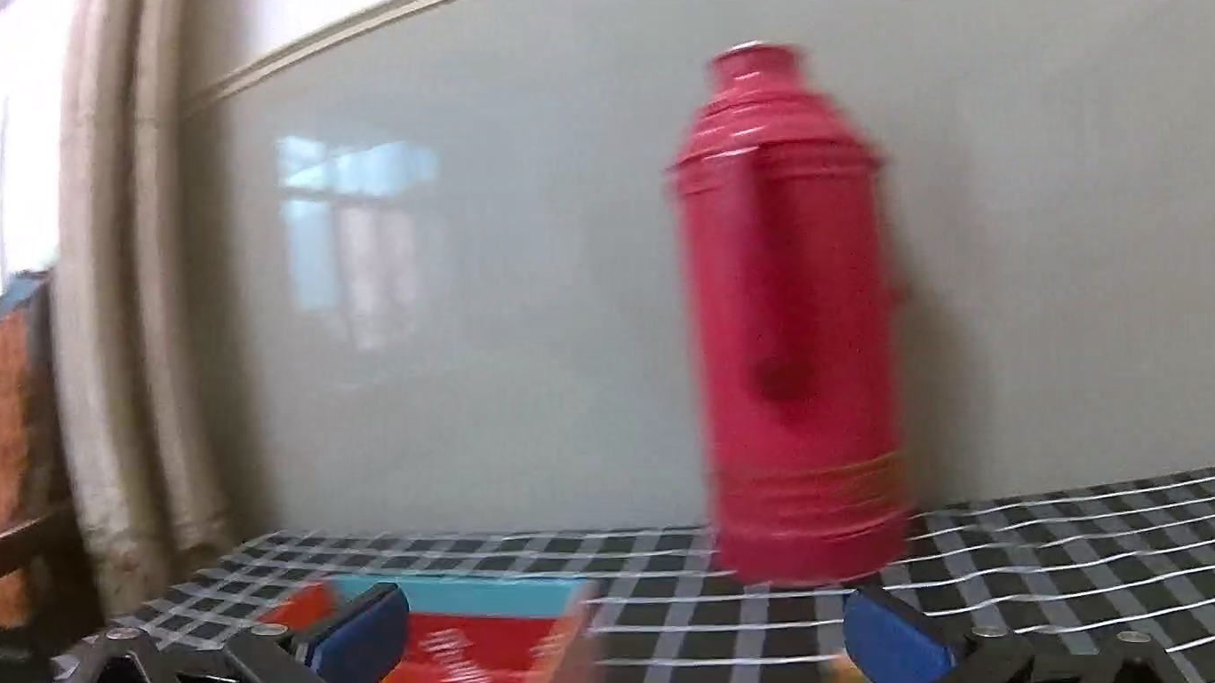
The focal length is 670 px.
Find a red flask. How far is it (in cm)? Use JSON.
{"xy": [774, 183], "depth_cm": 36.2}
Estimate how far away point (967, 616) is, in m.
0.333
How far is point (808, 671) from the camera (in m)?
0.317
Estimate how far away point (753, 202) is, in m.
0.346
